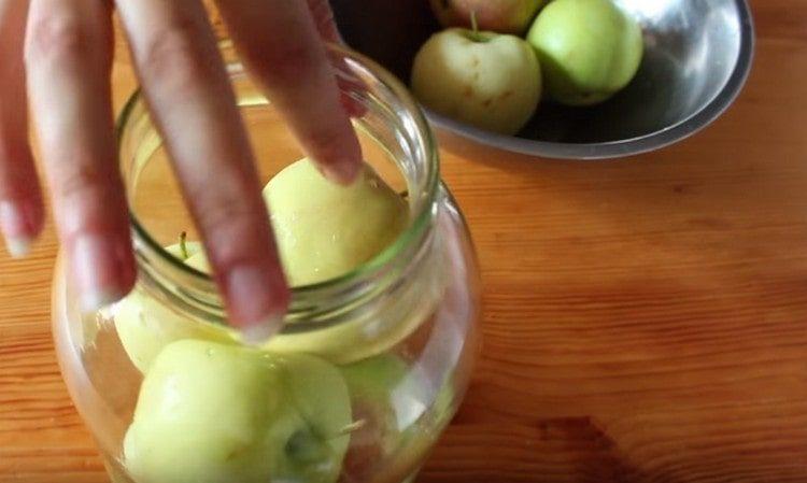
Please report the distance between the lens and the yellow apple located at [479, 79]. Answer: 0.631 m.
Which has more distance from the camera: the jar mouth or the point at [533, 307]? Answer: The point at [533, 307].
How far into the scene is the point at [358, 374], counting from the camera? Answer: 0.445 m.
